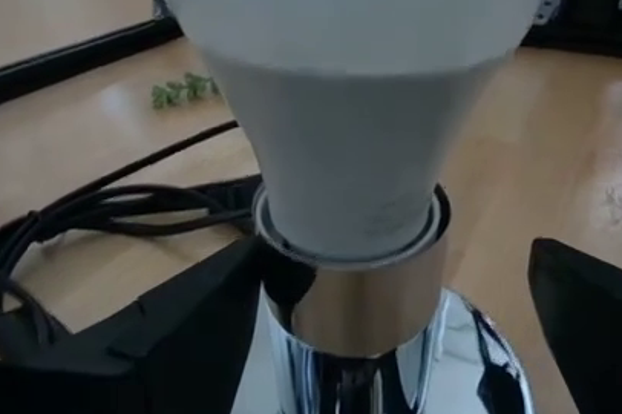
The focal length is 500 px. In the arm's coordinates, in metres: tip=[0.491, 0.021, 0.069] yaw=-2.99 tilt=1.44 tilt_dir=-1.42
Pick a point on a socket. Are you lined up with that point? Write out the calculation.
Socket: pixel (354, 324)
Where the gripper would land if it went straight down: below the image
Offset right in the image ≈ -0.010 m
Offset up in the image ≈ -0.017 m, ignoring height (the point only appears above the landing spot because of the viewpoint)
Image right, in the arm's axes = (cos(yaw), sin(yaw)) = (cos(-2.99), sin(-2.99)) = (-0.989, -0.151)
Image up, in the arm's axes = (-sin(yaw), cos(yaw)) = (0.151, -0.989)
Move = offset right × image right + offset up × image up = -0.010 × (-0.989, -0.151) + (-0.017) × (0.151, -0.989) = (0.007, 0.018) m
Target = tip + move = (0.491, 0.021) + (0.007, 0.018) = (0.498, 0.039) m
Distance to move = √(0.007² + 0.018²) = 0.019 m
Lined up (within 0.02 m)? 0.019 < 0.02, so yes
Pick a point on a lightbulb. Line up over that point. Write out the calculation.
Lightbulb: pixel (354, 63)
Where the gripper would land if it went straight down: below the image
Offset right in the image ≈ -0.012 m
Offset up in the image ≈ -0.031 m, ignoring height (the point only appears above the landing spot because of the viewpoint)
Image right, in the arm's axes = (cos(yaw), sin(yaw)) = (cos(-2.99), sin(-2.99)) = (-0.989, -0.151)
Image up, in the arm's axes = (-sin(yaw), cos(yaw)) = (0.151, -0.989)
Move = offset right × image right + offset up × image up = -0.012 × (-0.989, -0.151) + (-0.031) × (0.151, -0.989) = (0.007, 0.032) m
Target = tip + move = (0.491, 0.021) + (0.007, 0.032) = (0.498, 0.053) m
Distance to move = √(0.007² + 0.032²) = 0.033 m
Lined up before the move (within 0.02 m)? 0.033 ≥ 0.02, so no
